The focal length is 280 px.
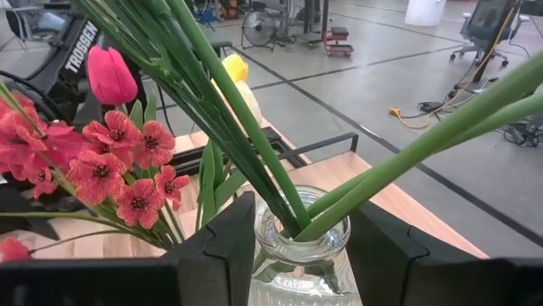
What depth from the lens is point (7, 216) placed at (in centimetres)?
30.3

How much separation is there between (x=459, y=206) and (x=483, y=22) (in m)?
2.286

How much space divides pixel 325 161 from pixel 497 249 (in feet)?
5.318

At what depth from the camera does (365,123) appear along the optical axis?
248.2cm

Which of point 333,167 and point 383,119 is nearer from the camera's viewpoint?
point 333,167

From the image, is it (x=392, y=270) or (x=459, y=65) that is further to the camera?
(x=459, y=65)

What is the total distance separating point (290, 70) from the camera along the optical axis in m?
3.608

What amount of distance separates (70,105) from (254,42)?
4398 millimetres

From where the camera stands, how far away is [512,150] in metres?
2.153

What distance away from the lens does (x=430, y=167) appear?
2005 millimetres

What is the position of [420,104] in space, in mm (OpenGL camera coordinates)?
(1504, 504, -2776)

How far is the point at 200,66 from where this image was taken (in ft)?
0.266

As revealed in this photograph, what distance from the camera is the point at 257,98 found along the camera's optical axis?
9.844ft

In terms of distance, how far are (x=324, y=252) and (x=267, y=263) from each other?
0.82 inches

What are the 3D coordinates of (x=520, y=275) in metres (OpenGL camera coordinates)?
(0.033, -0.016, -0.036)

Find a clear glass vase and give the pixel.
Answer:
(300, 255)

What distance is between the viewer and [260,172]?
3.61 inches

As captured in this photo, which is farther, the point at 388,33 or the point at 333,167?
the point at 388,33
